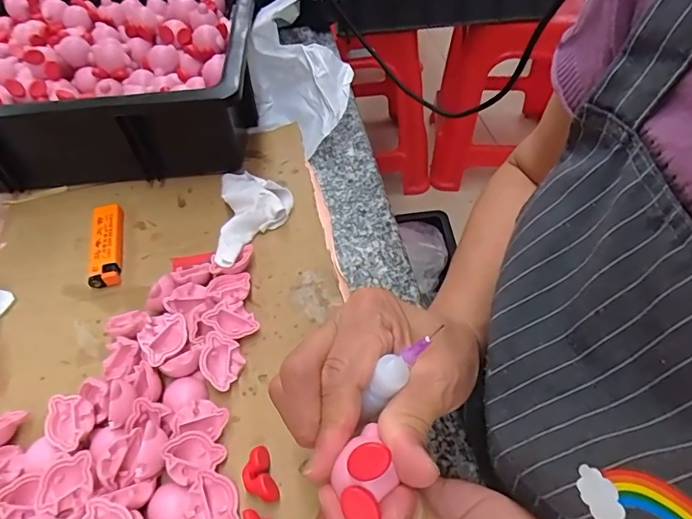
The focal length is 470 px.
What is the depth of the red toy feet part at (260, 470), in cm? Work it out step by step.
Edge pixels: (255, 446), (270, 502)
Real size ≈ 3.4 cm
Size in the image = √((270 - 255)² + (502 - 446)²) = 58 px
Distance from the camera = focal length × real size / size in the image = 470 × 3.4 / 58 = 27.6 cm
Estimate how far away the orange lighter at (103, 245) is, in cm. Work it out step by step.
Edge pixels: (108, 204), (104, 287)
Real size ≈ 6.8 cm
Size in the image = √((108 - 104)² + (287 - 204)²) = 83 px
Distance from the camera = focal length × real size / size in the image = 470 × 6.8 / 83 = 38.5 cm
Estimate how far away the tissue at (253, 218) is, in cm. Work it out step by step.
Edge pixels: (228, 173), (228, 267)
Real size ≈ 7.8 cm
Size in the image = 267 - 173 = 94 px
Distance from the camera = focal length × real size / size in the image = 470 × 7.8 / 94 = 39.0 cm
